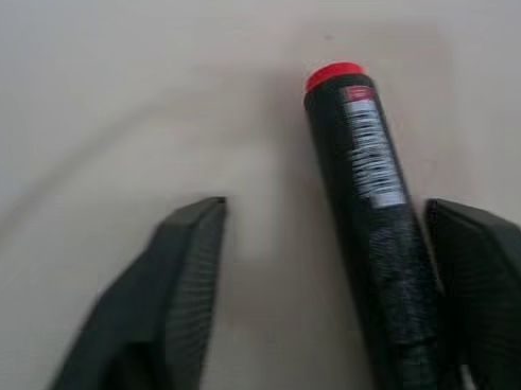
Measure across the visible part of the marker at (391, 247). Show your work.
Real span ≈ 1.7 cm
Endpoints: (344, 260), (424, 239)
Span in pixels = sqrt((424 - 344)^2 + (260 - 239)^2) = 83 px
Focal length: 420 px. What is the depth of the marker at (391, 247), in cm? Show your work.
Depth = focal length * real span / span in pixels = 420 * 1.7 / 83 = 8.6 cm
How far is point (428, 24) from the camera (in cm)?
12.0
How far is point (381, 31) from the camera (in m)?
0.119
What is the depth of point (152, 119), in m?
0.111
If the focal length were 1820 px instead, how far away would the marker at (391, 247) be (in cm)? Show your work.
Depth = focal length * real span / span in pixels = 1820 * 1.7 / 83 = 37.3 cm
